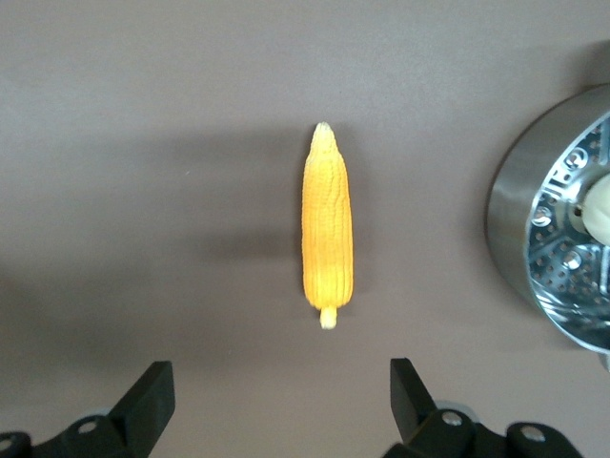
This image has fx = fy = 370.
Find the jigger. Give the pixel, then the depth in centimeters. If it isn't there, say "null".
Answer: null
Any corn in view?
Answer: Yep.
